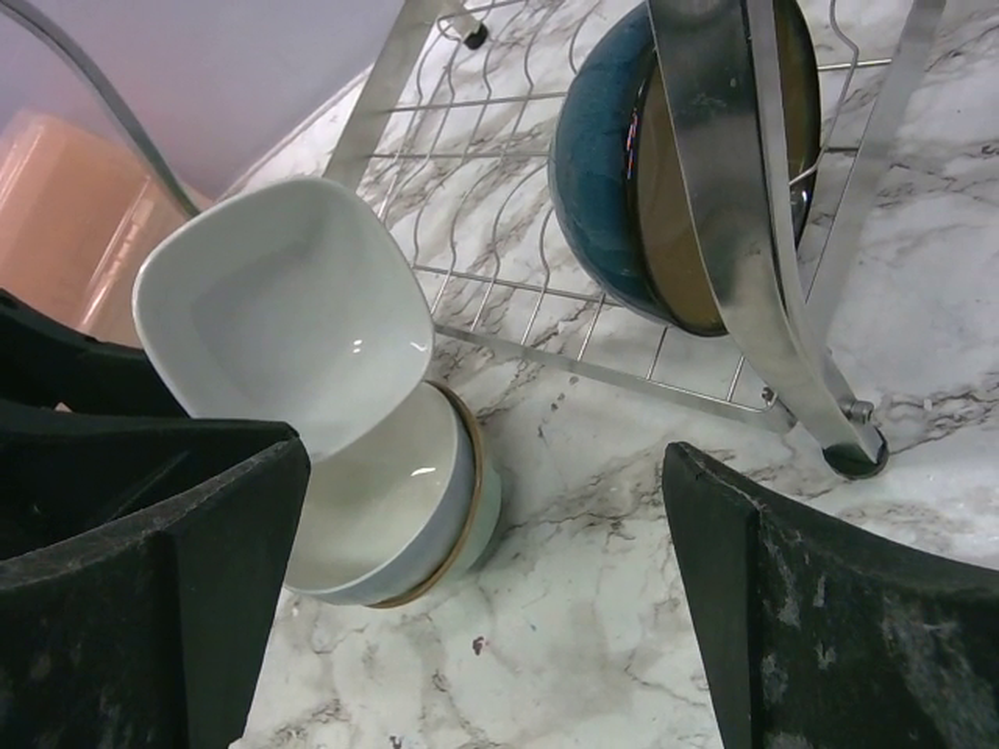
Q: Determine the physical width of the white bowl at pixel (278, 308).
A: 10.1 centimetres.
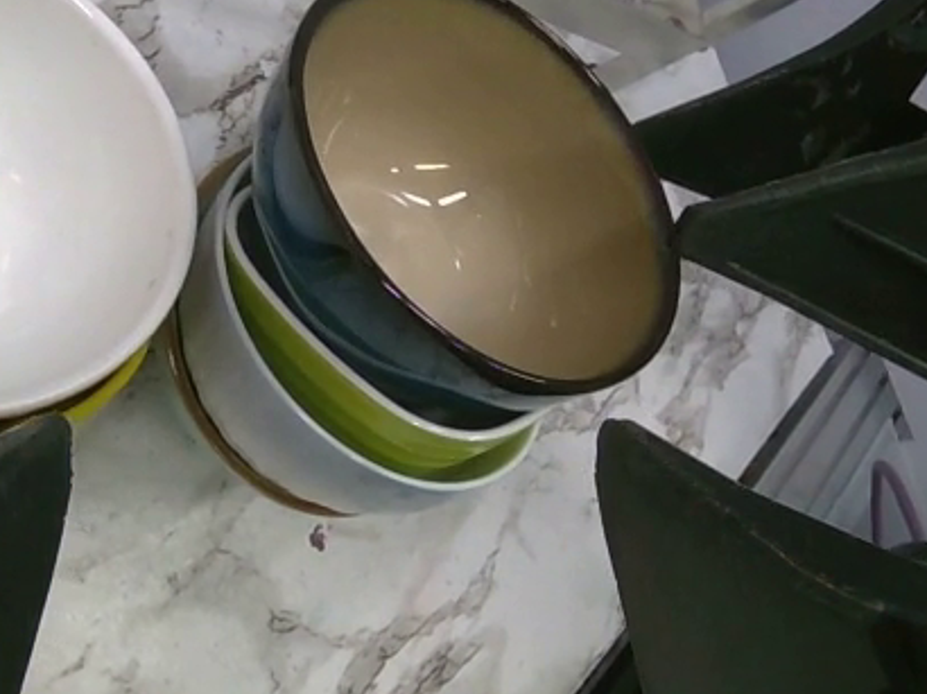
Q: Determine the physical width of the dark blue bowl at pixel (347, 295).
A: 11.3 centimetres.
